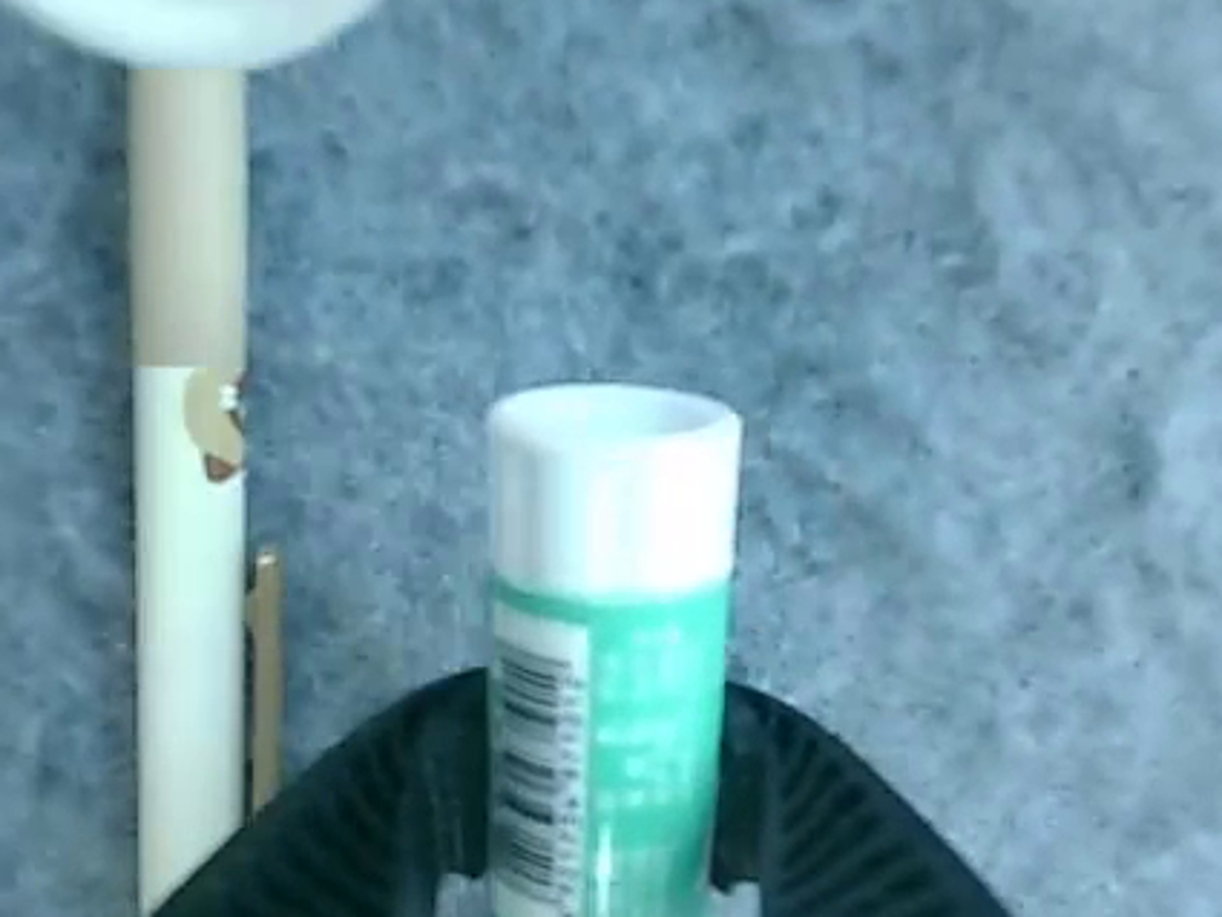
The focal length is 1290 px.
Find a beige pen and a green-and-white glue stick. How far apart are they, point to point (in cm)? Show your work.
Beige pen: pixel (188, 492), depth: about 13.2 cm
Green-and-white glue stick: pixel (611, 605), depth: about 10.7 cm
Gap in the image plane: about 4.5 cm
Depth gap = 13.2 - 10.7 = 2.5 cm
Total distance = sqrt(gap in the image plane^2 + depth gap^2) = sqrt(4.5^2 + 2.5^2) = 5.1 cm
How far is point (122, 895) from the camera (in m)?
0.14
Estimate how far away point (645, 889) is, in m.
0.11
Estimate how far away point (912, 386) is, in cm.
14.7
